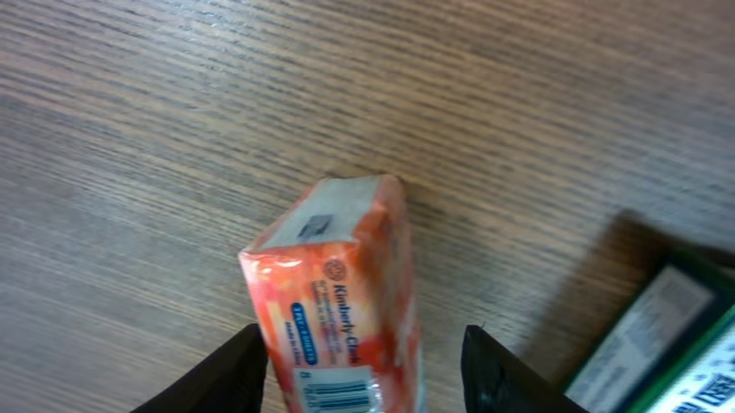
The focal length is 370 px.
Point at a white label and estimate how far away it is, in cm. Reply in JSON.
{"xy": [674, 298], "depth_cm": 10.3}
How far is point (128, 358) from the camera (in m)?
0.156
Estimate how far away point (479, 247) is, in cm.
11.8
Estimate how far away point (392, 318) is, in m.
0.080
